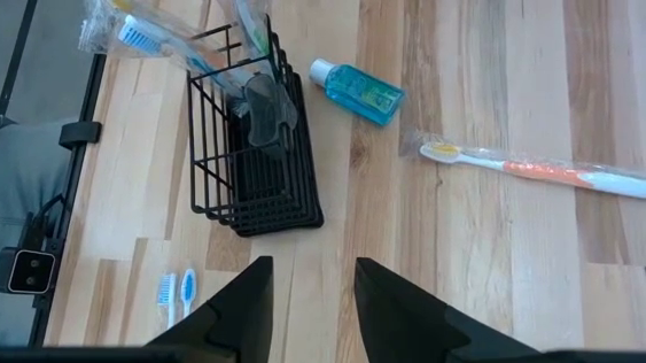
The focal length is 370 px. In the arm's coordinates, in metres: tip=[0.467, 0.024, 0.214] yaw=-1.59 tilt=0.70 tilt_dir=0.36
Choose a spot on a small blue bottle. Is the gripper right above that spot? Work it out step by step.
Small blue bottle: at (362, 92)
Going straight down, the gripper lands at: (370, 300)
Gap right in the image ≈ 0.006 m (measured parallel to the ground, though from here the point appears left of the landing spot)
Gap up in the image ≈ 0.182 m
Image right, in the arm's axes = (cos(yaw), sin(yaw)) = (cos(-1.59), sin(-1.59)) = (-0.019, -1.000)
Image up, in the arm's axes = (-sin(yaw), cos(yaw)) = (1.000, -0.019)
Move = gap right × image right + gap up × image up = 0.006 × (-0.019, -1.000) + 0.182 × (1.000, -0.019) = (0.182, -0.009) m
Goal = tip + move = (0.467, 0.024) + (0.182, -0.009) = (0.649, 0.015) m
Distance to move = √(0.182² + (-0.009)²) = 0.182 m
Lined up (within 0.02 m)? 0.182 ≥ 0.02, so no
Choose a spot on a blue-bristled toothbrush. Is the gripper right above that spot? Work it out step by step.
Blue-bristled toothbrush: at (188, 294)
Going straight down, the gripper lands at: (370, 300)
Gap right in the image ≈ -0.167 m
Gap up in the image ≈ 0.006 m
Image right, in the arm's axes = (cos(yaw), sin(yaw)) = (cos(-1.59), sin(-1.59)) = (-0.019, -1.000)
Image up, in the arm's axes = (-sin(yaw), cos(yaw)) = (1.000, -0.019)
Move = gap right × image right + gap up × image up = -0.167 × (-0.019, -1.000) + 0.006 × (1.000, -0.019) = (0.009, 0.167) m
Goal = tip + move = (0.467, 0.024) + (0.009, 0.167) = (0.476, 0.191) m
Distance to move = √(0.009² + 0.167²) = 0.167 m
Lined up (within 0.02 m)? 0.167 ≥ 0.02, so no
